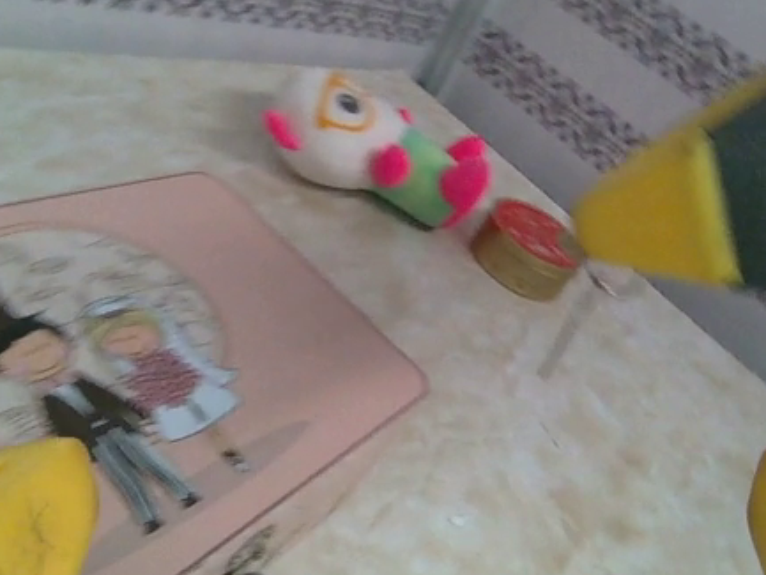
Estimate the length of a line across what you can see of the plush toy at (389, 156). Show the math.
Physical span ≈ 18.3 cm
Edge pixels: (276, 103), (480, 200)
Span in pixels = sqrt((480 - 276)^2 + (200 - 103)^2) = 226 px
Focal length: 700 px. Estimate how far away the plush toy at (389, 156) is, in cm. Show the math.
Distance from the camera = focal length * physical span / span in pixels = 700 * 18.3 / 226 = 56.7 cm
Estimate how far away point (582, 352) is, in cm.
57.9
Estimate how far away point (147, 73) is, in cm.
61.7
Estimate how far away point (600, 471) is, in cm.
47.1
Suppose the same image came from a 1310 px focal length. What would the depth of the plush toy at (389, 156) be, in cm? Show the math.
Distance from the camera = focal length * physical span / span in pixels = 1310 * 18.3 / 226 = 106.1 cm
